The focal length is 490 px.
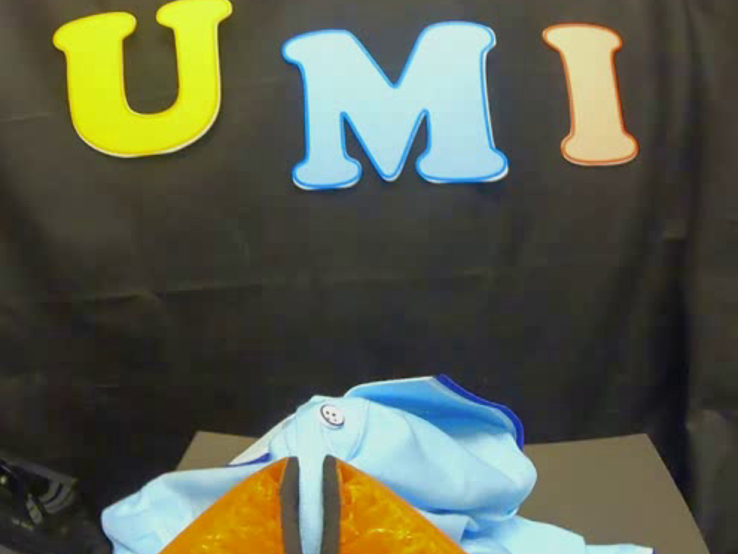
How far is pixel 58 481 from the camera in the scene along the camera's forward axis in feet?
1.015

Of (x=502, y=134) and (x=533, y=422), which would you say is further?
(x=533, y=422)

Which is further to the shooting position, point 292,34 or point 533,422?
point 533,422

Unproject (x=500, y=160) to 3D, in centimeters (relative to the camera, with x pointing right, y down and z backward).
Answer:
(22.5, -22.4, -78.2)

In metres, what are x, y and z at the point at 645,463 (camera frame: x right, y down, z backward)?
(0.271, 0.204, -0.384)

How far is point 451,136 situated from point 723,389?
27.69 inches

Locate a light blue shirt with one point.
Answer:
(453, 462)

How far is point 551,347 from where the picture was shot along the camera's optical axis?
2.834 ft

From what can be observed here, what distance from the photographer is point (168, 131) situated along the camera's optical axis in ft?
2.467

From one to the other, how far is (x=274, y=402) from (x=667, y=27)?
1160 mm

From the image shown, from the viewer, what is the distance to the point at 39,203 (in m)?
0.724

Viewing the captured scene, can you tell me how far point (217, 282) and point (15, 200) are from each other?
1.398 feet

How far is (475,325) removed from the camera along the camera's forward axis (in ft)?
2.806

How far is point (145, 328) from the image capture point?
83.5 centimetres

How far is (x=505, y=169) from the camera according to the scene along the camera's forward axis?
0.785 metres

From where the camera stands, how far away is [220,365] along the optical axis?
87.4cm

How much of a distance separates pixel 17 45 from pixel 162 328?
2.265 feet
